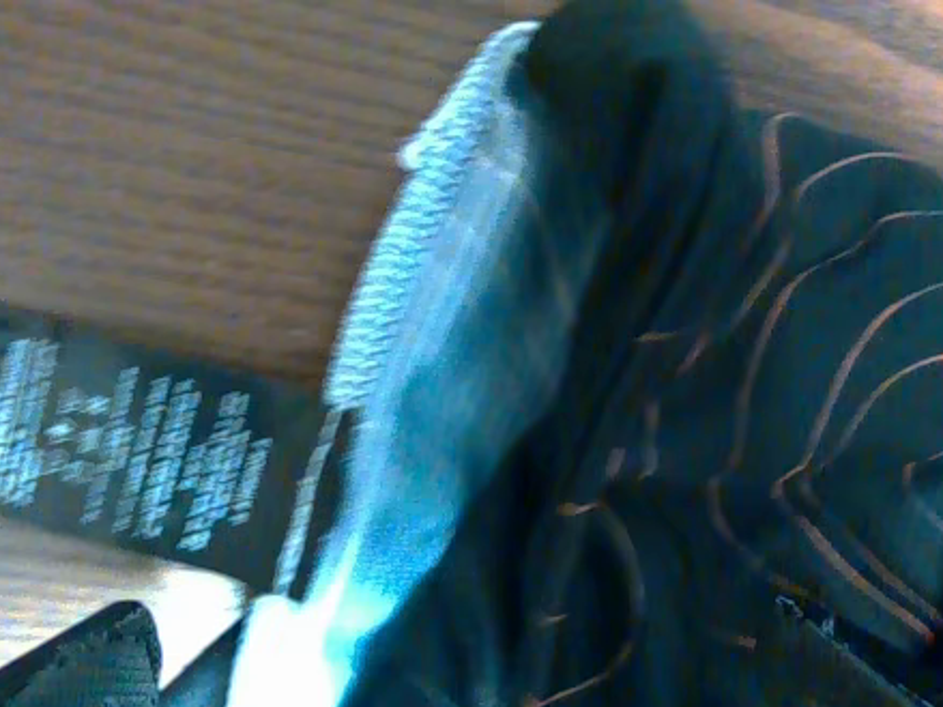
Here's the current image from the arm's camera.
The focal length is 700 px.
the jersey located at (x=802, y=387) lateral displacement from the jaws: 0.060 meters to the right
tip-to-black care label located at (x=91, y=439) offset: 0.054 meters to the left; 0.019 meters up; 0.019 meters forward
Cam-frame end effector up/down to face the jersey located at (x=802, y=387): up
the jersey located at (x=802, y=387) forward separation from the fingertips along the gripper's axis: 0.037 meters
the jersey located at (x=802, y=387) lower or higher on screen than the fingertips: higher
